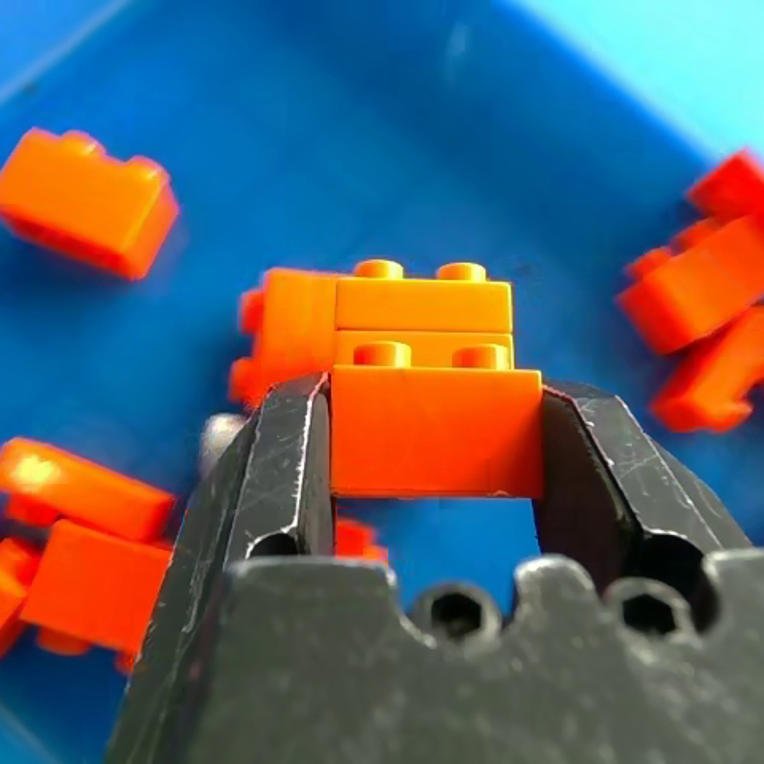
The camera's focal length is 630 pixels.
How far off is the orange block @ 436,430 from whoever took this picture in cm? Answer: 9.4 cm
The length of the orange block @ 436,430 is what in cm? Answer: 3.1 cm
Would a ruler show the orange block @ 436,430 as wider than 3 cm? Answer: no
